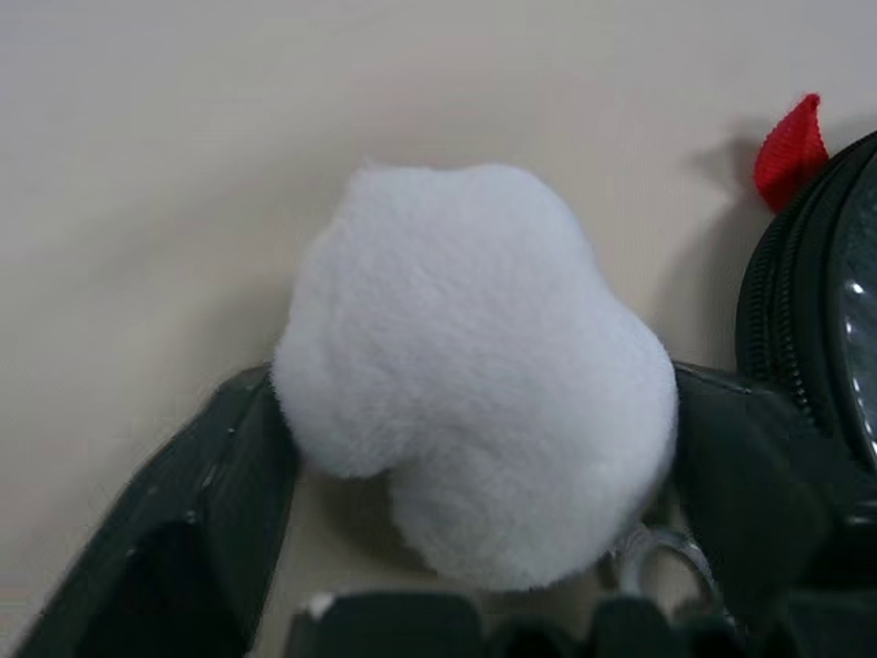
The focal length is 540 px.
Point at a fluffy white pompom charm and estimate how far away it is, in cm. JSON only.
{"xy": [472, 362], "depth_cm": 6.9}
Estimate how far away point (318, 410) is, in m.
0.072
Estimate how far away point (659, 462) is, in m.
0.078
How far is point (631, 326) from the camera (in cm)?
8.1
